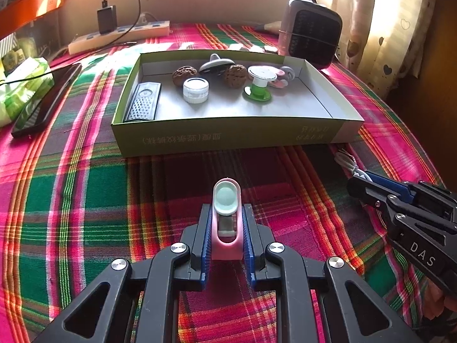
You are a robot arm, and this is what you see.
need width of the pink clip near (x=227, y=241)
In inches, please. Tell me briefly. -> The span of the pink clip near (x=227, y=241) from edge to edge is 0.7 in.
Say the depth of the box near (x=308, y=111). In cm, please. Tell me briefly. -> Seen from the camera, the box near (x=308, y=111) lies at a depth of 22.3 cm.
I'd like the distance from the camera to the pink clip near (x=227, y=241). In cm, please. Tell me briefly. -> Along the camera's viewing axis, the pink clip near (x=227, y=241) is 10.2 cm out.
